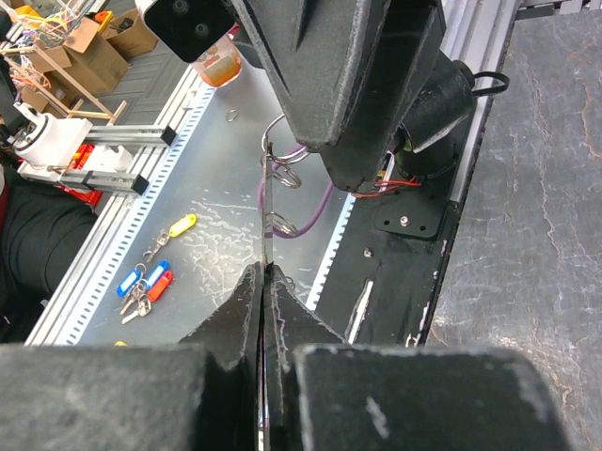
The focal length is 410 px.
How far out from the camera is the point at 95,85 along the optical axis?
105.55 inches

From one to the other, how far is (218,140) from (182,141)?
85mm

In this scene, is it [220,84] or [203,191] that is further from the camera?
[220,84]

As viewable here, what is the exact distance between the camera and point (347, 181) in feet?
0.480

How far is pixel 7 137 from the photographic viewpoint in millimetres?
764

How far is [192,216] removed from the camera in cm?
60.2

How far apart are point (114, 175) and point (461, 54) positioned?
586 millimetres

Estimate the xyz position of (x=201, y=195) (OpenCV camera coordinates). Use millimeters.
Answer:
(-154, -46, 621)

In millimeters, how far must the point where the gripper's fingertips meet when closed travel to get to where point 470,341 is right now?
299

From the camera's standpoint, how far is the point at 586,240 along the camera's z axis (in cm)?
38.3

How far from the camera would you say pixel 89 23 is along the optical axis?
2.496m

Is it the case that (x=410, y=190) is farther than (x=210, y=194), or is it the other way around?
(x=210, y=194)

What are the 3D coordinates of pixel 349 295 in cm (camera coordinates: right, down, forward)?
(5.1, 7.5, 44.5)

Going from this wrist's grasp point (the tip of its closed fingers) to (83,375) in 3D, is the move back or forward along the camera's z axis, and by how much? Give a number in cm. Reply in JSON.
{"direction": "back", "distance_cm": 11.8}

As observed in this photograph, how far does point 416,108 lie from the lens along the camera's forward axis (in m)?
0.361

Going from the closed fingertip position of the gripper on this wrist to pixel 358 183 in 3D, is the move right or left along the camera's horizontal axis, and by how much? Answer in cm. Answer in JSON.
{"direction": "right", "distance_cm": 3.4}

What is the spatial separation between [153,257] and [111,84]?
2586mm

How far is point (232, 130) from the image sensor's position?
66.8 centimetres

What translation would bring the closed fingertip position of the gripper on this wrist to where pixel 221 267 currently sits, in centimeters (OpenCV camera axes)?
(-9.3, 3.8, 38.8)

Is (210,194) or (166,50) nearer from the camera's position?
(210,194)

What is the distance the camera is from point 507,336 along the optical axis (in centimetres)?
37.1

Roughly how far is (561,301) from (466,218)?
114mm

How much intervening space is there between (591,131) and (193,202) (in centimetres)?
50.0

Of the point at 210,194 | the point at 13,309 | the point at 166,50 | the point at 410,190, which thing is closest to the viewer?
the point at 410,190

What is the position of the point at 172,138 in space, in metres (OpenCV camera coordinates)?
(-0.234, -0.158, 0.722)

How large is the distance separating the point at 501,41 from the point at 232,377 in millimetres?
601

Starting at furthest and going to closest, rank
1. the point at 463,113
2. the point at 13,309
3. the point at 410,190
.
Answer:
the point at 13,309
the point at 410,190
the point at 463,113
